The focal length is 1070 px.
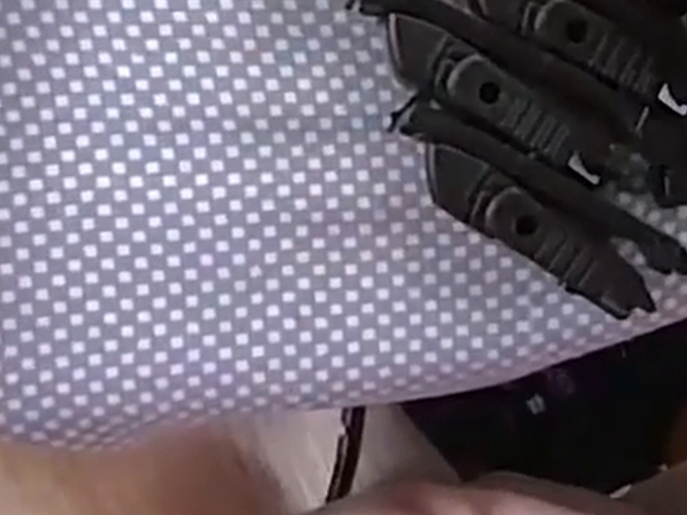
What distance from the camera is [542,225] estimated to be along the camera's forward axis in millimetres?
253

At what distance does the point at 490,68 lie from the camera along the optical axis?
0.251m

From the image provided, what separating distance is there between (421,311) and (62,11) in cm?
11.5

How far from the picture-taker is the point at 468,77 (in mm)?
252

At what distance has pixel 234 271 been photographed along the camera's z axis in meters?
0.282

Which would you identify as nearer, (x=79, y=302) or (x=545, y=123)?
(x=545, y=123)

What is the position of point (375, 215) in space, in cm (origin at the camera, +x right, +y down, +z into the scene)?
(0.9, -1.1, 27.6)

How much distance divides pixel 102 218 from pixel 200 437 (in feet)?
0.382

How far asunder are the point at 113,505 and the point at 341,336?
0.471ft

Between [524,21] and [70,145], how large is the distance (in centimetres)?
11.6

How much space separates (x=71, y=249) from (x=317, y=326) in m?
0.063

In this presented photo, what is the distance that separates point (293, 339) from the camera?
0.924 ft

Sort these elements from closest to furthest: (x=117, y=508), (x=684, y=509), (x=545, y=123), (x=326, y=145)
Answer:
(x=545, y=123)
(x=326, y=145)
(x=117, y=508)
(x=684, y=509)

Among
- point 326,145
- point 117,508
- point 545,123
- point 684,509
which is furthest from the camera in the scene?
point 684,509

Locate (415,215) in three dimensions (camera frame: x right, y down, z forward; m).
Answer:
(0.019, -0.011, 0.275)

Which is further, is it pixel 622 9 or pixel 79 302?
pixel 79 302

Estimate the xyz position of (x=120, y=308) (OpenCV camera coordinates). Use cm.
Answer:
(-5.4, 1.2, 28.4)

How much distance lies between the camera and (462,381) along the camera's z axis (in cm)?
28.1

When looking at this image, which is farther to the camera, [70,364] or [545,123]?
[70,364]

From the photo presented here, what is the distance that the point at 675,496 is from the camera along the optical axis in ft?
1.625

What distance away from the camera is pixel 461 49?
25.2cm

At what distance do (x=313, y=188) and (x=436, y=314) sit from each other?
4.5cm

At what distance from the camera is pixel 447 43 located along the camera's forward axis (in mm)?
253
